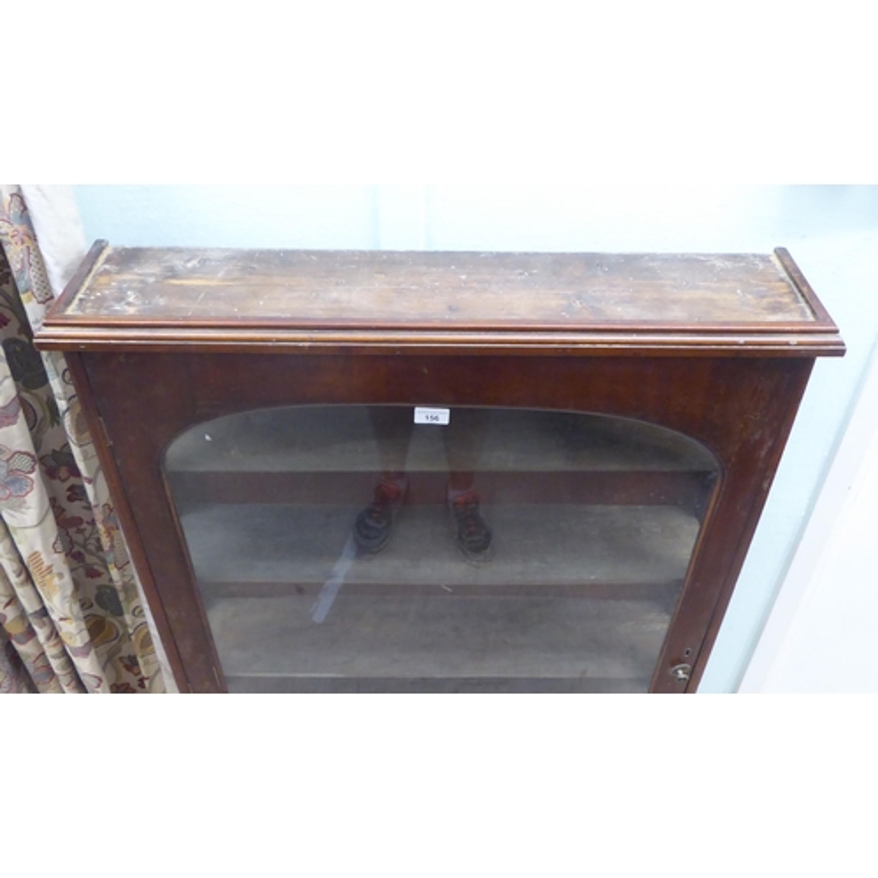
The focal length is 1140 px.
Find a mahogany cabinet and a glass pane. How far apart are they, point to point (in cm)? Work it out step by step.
Mahogany cabinet: pixel (459, 439), depth ≈ 137.6 cm
Glass pane: pixel (439, 548), depth ≈ 152.2 cm
Offset across the image ≈ 14.8 cm
Depth offset = 152.2 − 137.6 = 14.6 cm
Distance = √(offset across the image² + depth offset²) = √(14.8² + 14.6²) = 20.8 cm
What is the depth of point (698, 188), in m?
1.368
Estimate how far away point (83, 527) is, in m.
1.650
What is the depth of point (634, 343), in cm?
122.7
